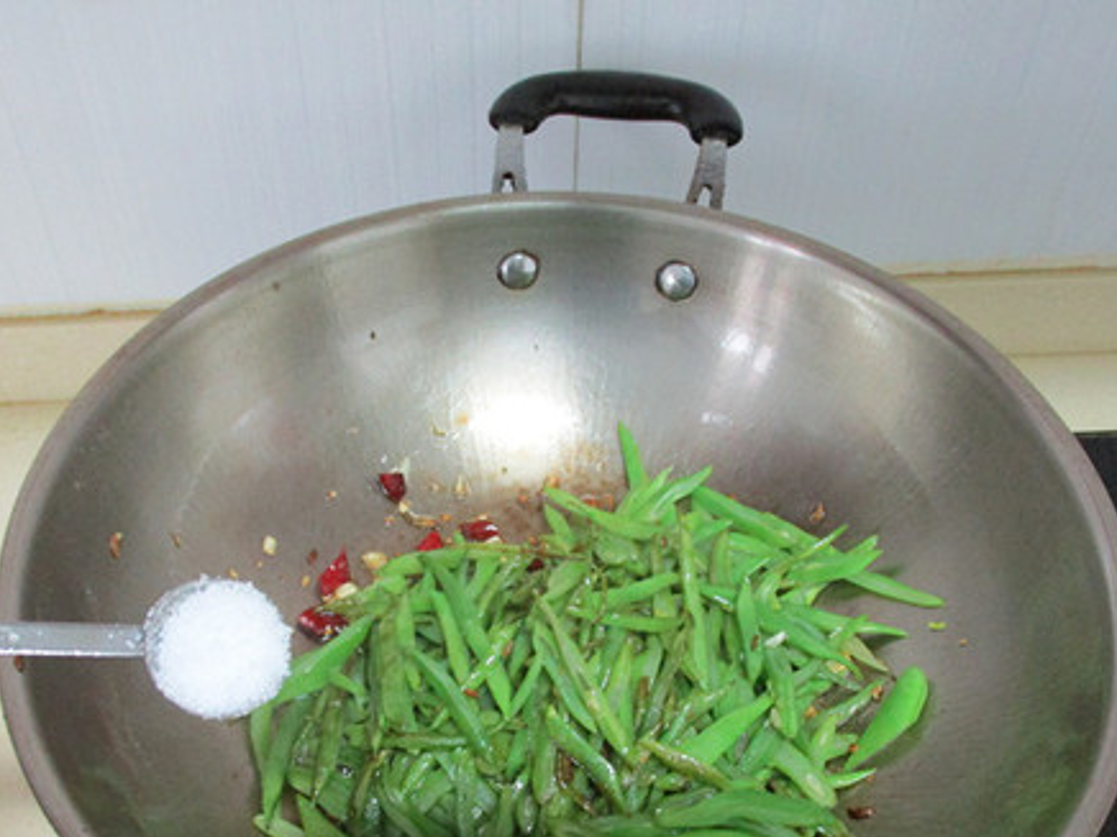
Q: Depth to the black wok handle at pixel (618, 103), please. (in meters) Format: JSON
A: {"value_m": 0.590}
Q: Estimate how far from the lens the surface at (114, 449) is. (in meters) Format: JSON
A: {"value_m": 0.558}
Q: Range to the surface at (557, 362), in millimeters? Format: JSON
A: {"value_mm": 641}
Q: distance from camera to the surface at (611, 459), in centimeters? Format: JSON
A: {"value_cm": 64.8}
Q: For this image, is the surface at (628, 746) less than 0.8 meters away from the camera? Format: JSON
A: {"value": true}
